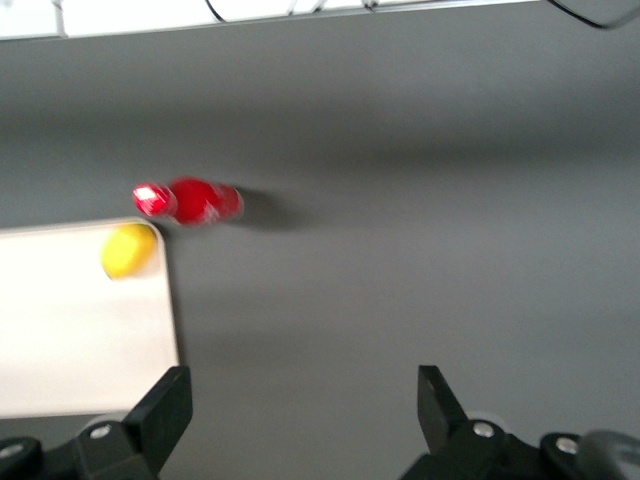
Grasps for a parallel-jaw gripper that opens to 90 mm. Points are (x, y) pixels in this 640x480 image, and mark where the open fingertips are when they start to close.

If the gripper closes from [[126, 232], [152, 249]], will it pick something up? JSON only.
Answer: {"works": false, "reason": "too_narrow"}

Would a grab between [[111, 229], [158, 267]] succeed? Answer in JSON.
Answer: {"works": true}

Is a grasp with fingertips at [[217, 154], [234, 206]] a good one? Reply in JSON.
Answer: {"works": false, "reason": "misses"}

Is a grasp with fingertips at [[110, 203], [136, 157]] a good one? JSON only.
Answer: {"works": false, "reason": "misses"}

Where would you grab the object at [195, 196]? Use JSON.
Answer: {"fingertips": [[161, 176], [181, 226]]}

